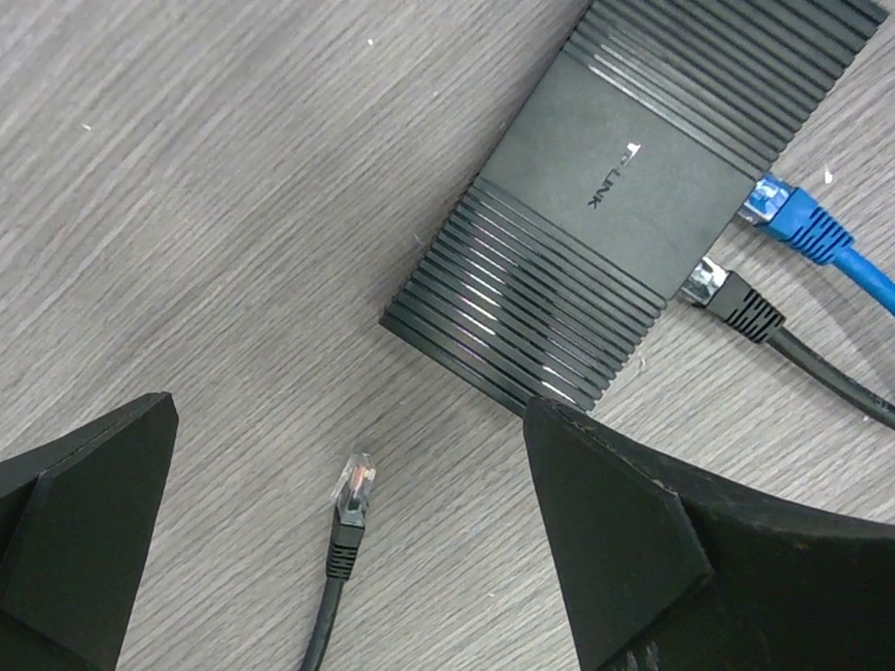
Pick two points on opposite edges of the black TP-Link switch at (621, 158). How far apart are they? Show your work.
Real span ≈ 6.3 cm
Opposite edges: (533, 92), (719, 232)
Span in pixels = √((719 - 533)² + (232 - 92)²) = 233 px
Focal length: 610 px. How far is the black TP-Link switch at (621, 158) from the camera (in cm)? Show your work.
Distance from the camera = focal length × real span / span in pixels = 610 × 6.3 / 233 = 16.5 cm
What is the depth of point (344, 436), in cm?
20.6
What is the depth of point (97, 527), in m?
0.107
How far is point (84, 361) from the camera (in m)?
0.209
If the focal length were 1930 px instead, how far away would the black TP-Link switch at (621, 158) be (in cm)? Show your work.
Distance from the camera = focal length × real span / span in pixels = 1930 × 6.3 / 233 = 52.2 cm
